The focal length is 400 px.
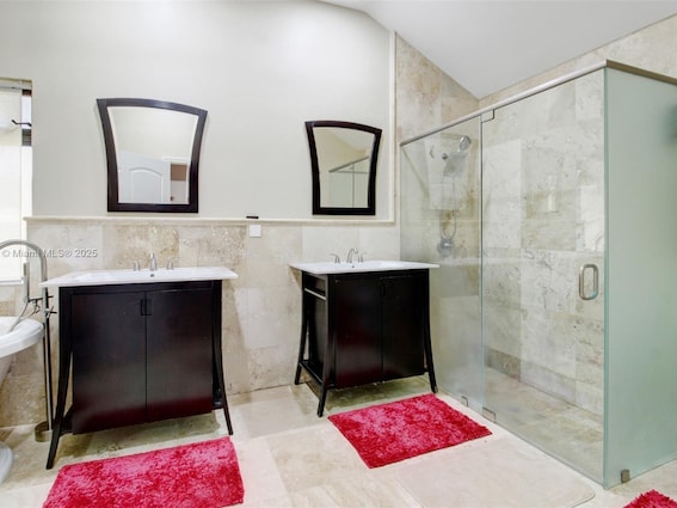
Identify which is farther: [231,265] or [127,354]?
[231,265]

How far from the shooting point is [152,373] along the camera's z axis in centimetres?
207

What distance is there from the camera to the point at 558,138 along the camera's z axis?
2560mm

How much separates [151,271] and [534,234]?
2550 millimetres

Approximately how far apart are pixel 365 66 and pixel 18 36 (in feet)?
7.60

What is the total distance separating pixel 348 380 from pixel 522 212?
169cm

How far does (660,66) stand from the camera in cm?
228

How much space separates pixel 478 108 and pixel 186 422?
3.44 m

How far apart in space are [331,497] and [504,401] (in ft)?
4.75

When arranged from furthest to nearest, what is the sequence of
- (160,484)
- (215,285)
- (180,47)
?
1. (180,47)
2. (215,285)
3. (160,484)

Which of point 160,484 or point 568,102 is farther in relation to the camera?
point 568,102

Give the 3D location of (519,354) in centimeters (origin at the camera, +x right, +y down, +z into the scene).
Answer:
(135, 75, 299)

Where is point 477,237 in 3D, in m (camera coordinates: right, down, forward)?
(0.96, -0.12, 2.78)

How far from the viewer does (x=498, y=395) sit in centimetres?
270

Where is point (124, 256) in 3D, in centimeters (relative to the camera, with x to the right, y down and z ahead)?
(-138, 2, 251)

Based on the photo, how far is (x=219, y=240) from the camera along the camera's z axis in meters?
2.73

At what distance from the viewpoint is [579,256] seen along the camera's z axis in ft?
8.11

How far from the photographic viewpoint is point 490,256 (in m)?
2.82

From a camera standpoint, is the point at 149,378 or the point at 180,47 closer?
the point at 149,378

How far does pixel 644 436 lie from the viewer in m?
1.97

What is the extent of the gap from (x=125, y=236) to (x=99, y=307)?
2.25ft

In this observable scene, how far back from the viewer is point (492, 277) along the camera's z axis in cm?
284

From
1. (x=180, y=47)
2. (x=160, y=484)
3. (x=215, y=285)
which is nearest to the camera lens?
(x=160, y=484)
